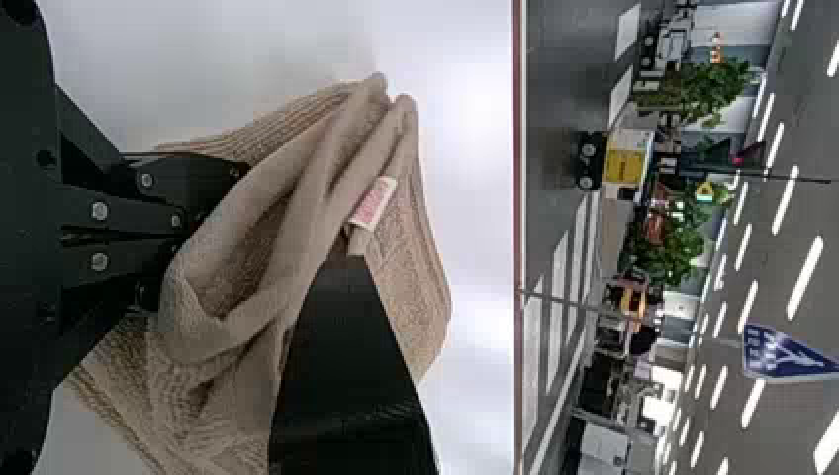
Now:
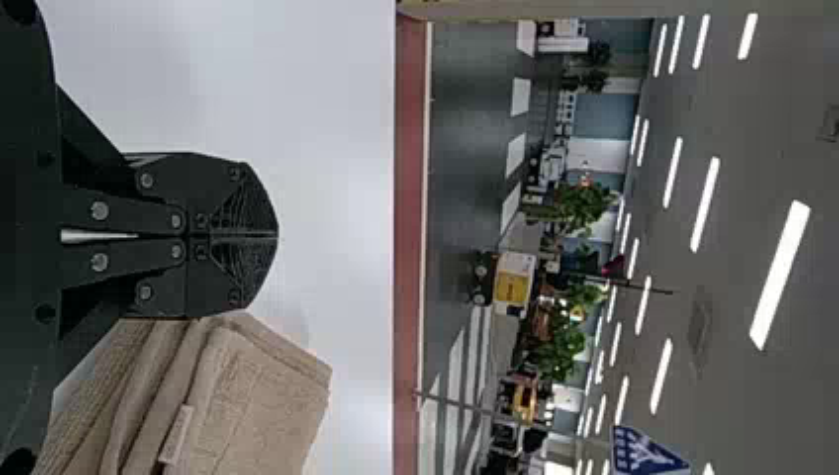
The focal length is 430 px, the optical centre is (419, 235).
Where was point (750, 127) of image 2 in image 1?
out of view
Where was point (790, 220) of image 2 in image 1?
out of view
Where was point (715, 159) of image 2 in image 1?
out of view
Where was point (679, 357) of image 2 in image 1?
[831, 256]
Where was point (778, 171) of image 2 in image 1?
out of view
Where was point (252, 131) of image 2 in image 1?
out of view
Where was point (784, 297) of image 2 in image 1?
out of view
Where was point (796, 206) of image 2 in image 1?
out of view
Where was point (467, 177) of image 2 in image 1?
[572, 58]
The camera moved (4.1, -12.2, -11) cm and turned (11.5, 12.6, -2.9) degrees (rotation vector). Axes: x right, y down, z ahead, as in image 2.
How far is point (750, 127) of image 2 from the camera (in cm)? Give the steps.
Match in image 1: out of view, so can't triangulate
Depth ≈ 449.6 cm
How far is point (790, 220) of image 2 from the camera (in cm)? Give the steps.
Match in image 1: out of view, so can't triangulate
Depth ≈ 333.2 cm
